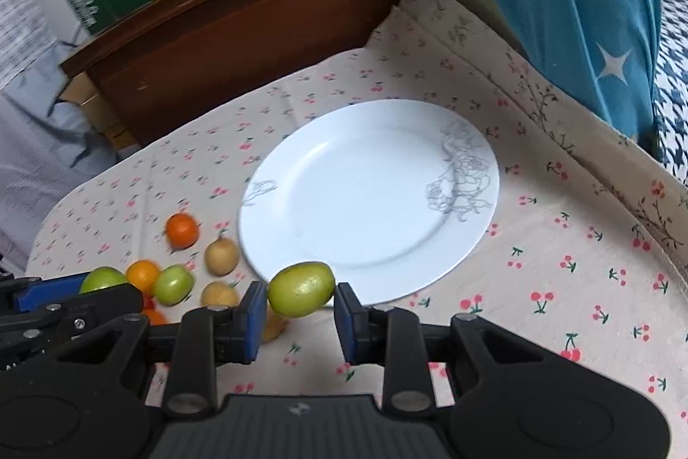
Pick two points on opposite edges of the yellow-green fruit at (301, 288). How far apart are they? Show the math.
Real size ≈ 2.1 cm
Endpoints: (293, 264), (310, 314)
Size in pixels = √((310 − 293)² + (314 − 264)²) = 53 px
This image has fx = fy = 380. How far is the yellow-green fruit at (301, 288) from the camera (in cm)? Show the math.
Distance = focal length × real size / size in pixels = 380 × 2.1 / 53 = 15.1 cm
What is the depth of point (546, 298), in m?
0.186
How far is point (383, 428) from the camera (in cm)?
5.0
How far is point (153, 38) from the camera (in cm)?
43.8
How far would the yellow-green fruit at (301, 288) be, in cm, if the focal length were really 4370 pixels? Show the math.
Distance = focal length × real size / size in pixels = 4370 × 2.1 / 53 = 173.2 cm
